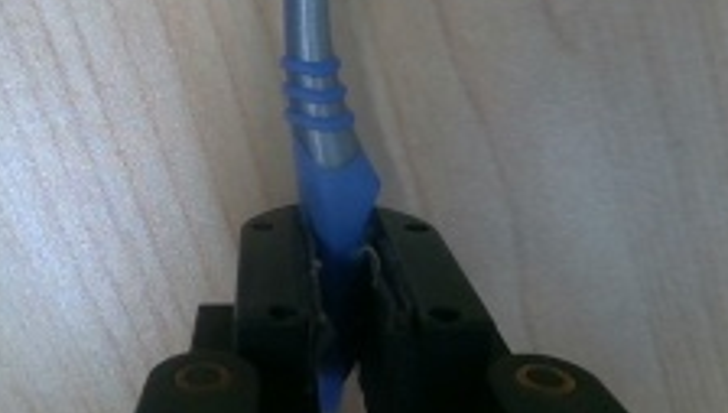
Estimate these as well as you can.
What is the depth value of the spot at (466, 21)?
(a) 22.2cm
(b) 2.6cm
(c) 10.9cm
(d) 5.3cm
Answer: (c) 10.9cm
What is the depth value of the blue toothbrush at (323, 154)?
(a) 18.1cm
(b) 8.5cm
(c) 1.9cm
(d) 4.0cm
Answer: (b) 8.5cm
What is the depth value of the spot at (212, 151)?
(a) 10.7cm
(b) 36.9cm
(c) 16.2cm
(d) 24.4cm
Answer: (a) 10.7cm
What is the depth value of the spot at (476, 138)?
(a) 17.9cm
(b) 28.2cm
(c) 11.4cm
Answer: (c) 11.4cm
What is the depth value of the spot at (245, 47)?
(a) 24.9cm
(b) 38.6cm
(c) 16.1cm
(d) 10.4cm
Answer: (d) 10.4cm
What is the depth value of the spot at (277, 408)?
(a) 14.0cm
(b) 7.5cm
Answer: (b) 7.5cm
